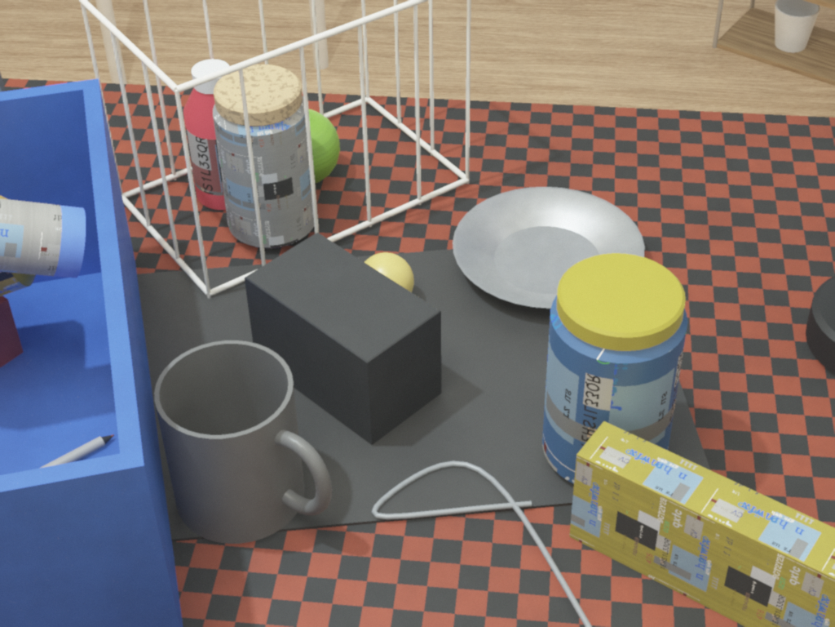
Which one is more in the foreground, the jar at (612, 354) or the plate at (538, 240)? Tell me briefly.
The nearer one is the jar.
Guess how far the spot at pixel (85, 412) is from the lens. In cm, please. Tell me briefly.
It's about 97.3 centimetres away.
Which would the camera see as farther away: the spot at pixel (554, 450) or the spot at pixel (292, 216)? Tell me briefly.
The spot at pixel (292, 216).
